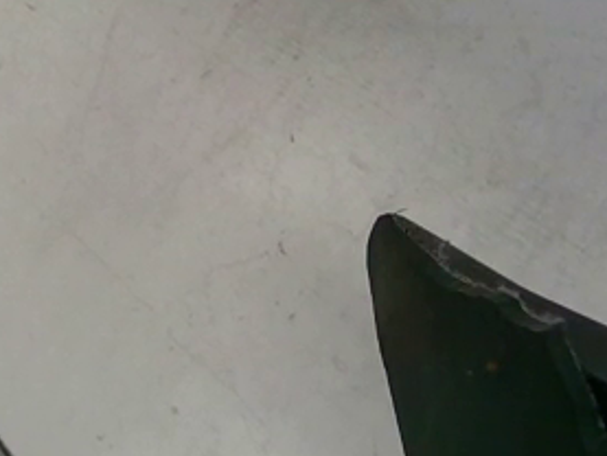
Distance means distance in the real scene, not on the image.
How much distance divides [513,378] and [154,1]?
1.407ft

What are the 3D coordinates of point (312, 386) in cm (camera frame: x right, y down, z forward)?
(0.2, 6.6, 37.5)

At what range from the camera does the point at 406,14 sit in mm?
435

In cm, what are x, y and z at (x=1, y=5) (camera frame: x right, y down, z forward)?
(-19.5, -14.3, 52.3)

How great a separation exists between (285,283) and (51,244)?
132 millimetres

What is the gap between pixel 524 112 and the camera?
39.8cm

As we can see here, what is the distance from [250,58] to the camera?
1.481 ft

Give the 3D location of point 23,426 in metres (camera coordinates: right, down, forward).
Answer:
(-0.133, 0.094, 0.402)

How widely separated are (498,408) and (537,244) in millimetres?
281

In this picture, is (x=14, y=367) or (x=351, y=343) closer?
(x=351, y=343)

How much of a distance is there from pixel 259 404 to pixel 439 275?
267 millimetres

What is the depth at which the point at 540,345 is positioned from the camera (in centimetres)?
9.7

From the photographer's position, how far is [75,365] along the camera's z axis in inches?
16.08

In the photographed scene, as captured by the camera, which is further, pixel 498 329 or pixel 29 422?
pixel 29 422

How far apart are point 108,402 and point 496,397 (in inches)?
12.55

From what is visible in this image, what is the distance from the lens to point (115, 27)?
488 millimetres

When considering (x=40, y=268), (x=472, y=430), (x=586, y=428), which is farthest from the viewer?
(x=40, y=268)

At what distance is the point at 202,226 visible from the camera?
420 mm

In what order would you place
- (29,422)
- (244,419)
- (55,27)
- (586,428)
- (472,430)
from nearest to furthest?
(586,428)
(472,430)
(244,419)
(29,422)
(55,27)

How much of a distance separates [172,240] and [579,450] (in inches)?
13.66

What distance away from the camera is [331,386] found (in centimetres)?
37.3

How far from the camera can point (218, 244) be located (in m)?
0.414

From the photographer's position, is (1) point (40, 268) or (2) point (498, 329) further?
(1) point (40, 268)
